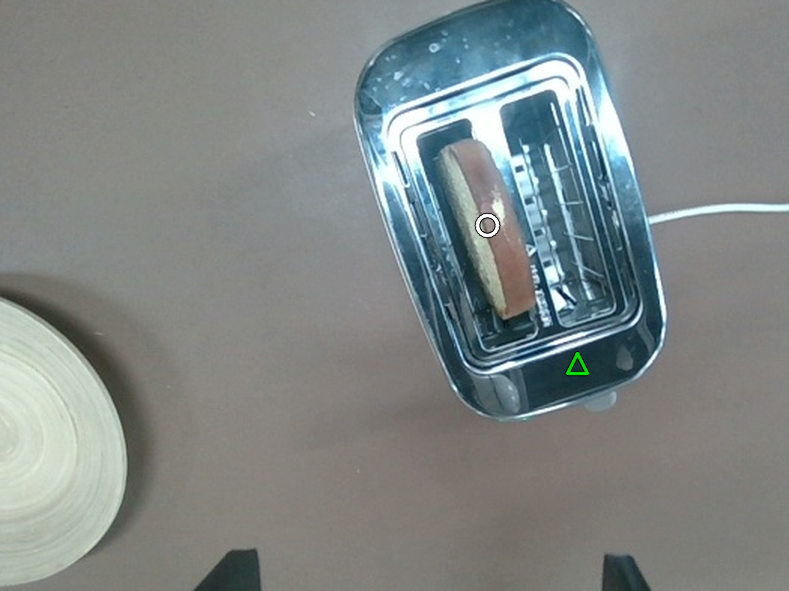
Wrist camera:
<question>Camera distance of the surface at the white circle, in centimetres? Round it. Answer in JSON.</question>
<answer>{"value_cm": 31}</answer>
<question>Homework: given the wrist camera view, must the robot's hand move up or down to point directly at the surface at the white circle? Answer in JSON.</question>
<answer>{"value": "up"}</answer>
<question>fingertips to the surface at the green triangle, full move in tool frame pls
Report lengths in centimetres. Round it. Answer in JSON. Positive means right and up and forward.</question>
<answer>{"right_cm": 8, "up_cm": 3, "forward_cm": 22}</answer>
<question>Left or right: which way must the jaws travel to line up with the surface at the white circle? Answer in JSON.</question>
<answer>{"value": "right"}</answer>
